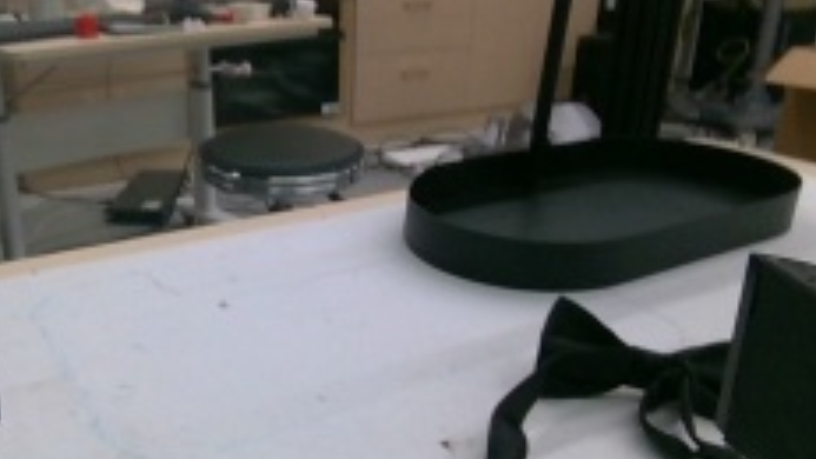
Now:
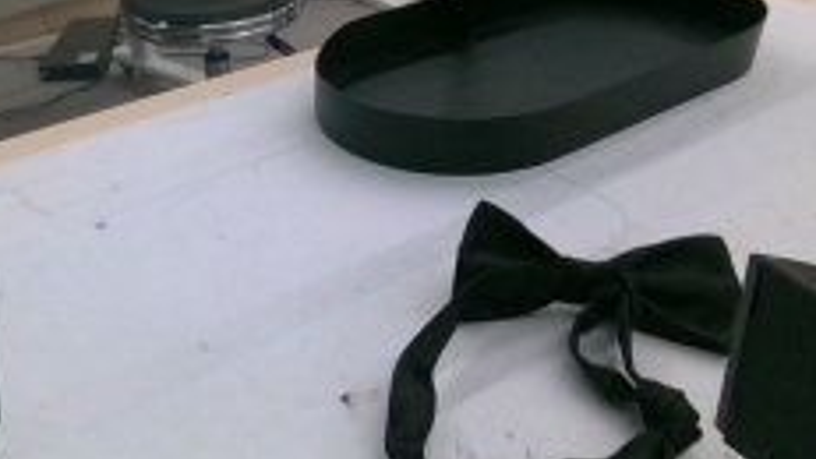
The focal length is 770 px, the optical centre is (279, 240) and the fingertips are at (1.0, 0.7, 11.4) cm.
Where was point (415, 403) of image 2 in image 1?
[510, 441]
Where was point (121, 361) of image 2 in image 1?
[251, 403]
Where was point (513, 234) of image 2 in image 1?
[588, 325]
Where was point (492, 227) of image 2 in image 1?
[569, 319]
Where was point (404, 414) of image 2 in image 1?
[502, 448]
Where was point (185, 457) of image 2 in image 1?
out of view
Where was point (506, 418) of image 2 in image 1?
out of view
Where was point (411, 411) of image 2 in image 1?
[508, 446]
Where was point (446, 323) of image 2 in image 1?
[531, 390]
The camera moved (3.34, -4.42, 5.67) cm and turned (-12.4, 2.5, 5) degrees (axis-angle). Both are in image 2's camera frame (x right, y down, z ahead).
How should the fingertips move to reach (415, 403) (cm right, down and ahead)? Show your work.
Same point in image 1: (510, 441)
Lens distortion: small
Corrected for the turn = (510, 441) rotated by (12.4, -2.5, -5) degrees = (476, 250)
Disparity in y = 250 - 403 = -153 px
Pixels from centre = 250 - 240 = 10 px
Depth = (focal length · move down - pixels from centre · move ahead) / disparity = (770 · (-4.42) - 10 · 5.67) / (-153) = (-3403.4 - 56.7) / (-153) = -3460.1 / (-153) = 22.6 cm
Right of the camera = (x - centre x) · depth / focal length = (415 - 279) · 22.6 / 770 = 4.0 cm
Down from the camera = (y - centre y) · depth / focal length = (403 - 240) · 22.6 / 770 = 4.8 cm
From the fingertips = (right, down, depth) - fingertips = (4.0, 4.8, 22.6) - (1.0, 0.7, 11.4) = (3.0, 4.1, 11.2) cm
Between the fingers? no
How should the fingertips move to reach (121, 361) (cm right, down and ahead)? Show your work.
Same point in image 1: (251, 403)
Lens distortion: small
Corrected for the turn = (251, 403) rotated by (12.4, -2.5, -5) degrees = (225, 238)
Disparity in y = 238 - 361 = -123 px
Pixels from centre = 238 - 240 = -2 px
Depth = (focal length · move down - pixels from centre · move ahead) / disparity = (770 · (-4.42) - (-2) · 5.67) / (-123) = (-3403.4 - (-11.34)) / (-123) = -3392.06 / (-123) = 27.6 cm
Right of the camera = (x - centre x) · depth / focal length = (121 - 279) · 27.6 / 770 = -5.7 cm
Down from the camera = (y - centre y) · depth / focal length = (361 - 240) · 27.6 / 770 = 4.3 cm
From the fingertips = (right, down, depth) - fingertips = (-5.7, 4.3, 27.6) - (1.0, 0.7, 11.4) = (-6.7, 3.6, 16.2) cm
Between the fingers? no
